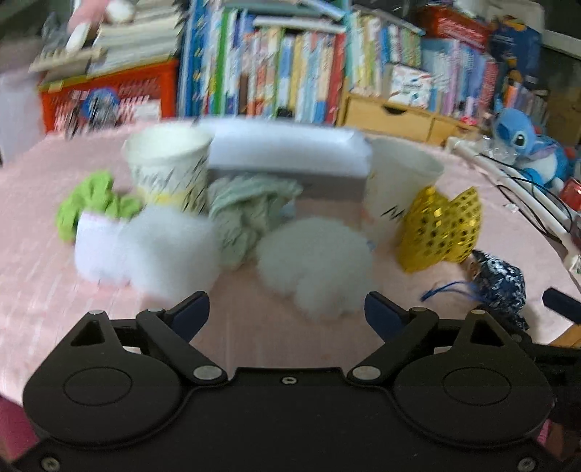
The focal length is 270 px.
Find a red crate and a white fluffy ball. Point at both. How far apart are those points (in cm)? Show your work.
Red crate: at (146, 87), depth ~ 46.1 cm
White fluffy ball: at (319, 261), depth ~ 18.2 cm
Offset across the image ~ 45.5 cm
Depth offset = 46.1 - 18.2 = 27.9 cm
Straight-line distance = sqrt(offset across the image**2 + depth offset**2) = sqrt(45.5**2 + 27.9**2) = 53.4 cm
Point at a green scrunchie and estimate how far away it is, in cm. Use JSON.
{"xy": [93, 195], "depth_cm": 19.9}
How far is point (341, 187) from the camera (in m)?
0.306
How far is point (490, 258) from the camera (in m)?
0.221
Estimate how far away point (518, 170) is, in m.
0.488
